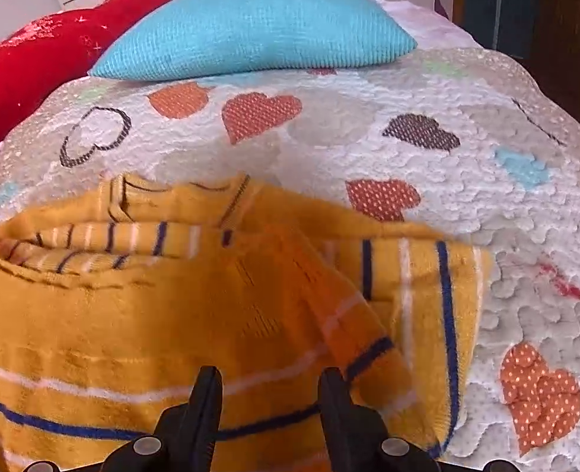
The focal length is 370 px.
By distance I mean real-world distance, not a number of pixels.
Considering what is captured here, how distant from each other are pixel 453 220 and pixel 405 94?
0.734 feet

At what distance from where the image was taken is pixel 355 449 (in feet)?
0.240

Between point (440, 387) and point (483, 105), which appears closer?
point (440, 387)

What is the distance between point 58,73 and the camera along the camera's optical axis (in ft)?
1.899

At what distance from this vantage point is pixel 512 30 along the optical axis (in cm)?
223.2

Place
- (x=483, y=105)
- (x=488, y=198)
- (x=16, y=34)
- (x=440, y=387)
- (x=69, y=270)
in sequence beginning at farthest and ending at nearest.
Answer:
1. (x=16, y=34)
2. (x=483, y=105)
3. (x=488, y=198)
4. (x=69, y=270)
5. (x=440, y=387)

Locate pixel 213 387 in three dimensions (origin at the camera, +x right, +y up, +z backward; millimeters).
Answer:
(-23, -45, -100)

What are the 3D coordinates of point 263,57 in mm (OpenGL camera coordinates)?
(-32, 238, -443)

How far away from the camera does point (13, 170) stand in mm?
382

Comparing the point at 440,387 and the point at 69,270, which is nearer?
the point at 440,387

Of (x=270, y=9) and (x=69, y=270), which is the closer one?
(x=69, y=270)

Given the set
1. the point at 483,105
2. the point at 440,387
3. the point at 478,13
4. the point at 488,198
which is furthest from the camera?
the point at 478,13

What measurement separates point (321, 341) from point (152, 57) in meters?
0.450

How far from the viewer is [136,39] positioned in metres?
0.421

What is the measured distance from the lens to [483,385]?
158mm

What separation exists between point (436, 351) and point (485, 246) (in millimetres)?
113

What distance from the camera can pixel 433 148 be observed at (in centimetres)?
30.9

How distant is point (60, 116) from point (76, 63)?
263 mm

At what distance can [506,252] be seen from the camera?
21.7 cm

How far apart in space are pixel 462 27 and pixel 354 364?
10.151 feet

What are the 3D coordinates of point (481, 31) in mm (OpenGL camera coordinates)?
(1552, 1699, -2315)

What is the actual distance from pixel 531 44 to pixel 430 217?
3.244m

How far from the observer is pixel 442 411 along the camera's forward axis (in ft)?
0.415
